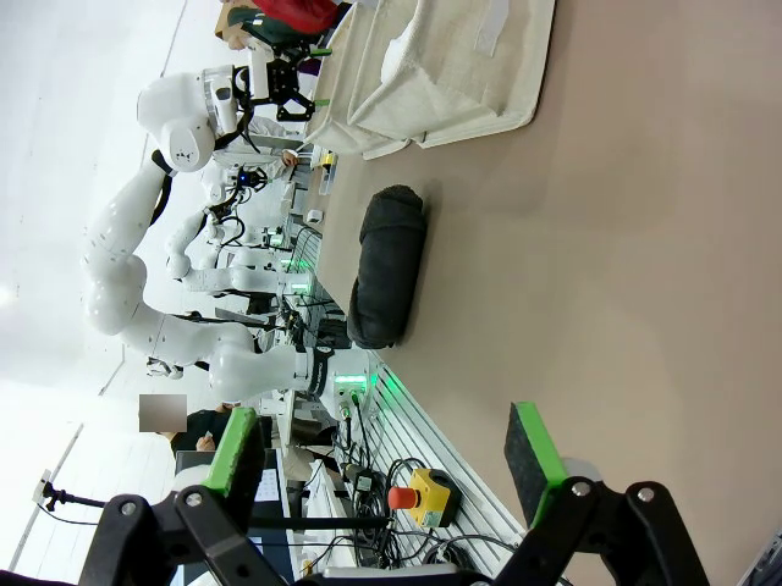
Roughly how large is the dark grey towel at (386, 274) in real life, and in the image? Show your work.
True span ≈ 21.3 cm
Edge pixels: (375, 348), (400, 185)
Span in the image = √((400 − 375)² + (348 − 185)²) = 165 px
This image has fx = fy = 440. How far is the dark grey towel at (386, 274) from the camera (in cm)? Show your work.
Depth = focal length × true span ÷ span in the image = 440 × 21.3 ÷ 165 = 56.8 cm
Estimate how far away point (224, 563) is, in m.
0.08
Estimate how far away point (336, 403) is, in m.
1.11
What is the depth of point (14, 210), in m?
3.59
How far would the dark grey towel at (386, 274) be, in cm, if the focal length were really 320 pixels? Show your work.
Depth = focal length × true span ÷ span in the image = 320 × 21.3 ÷ 165 = 41.3 cm
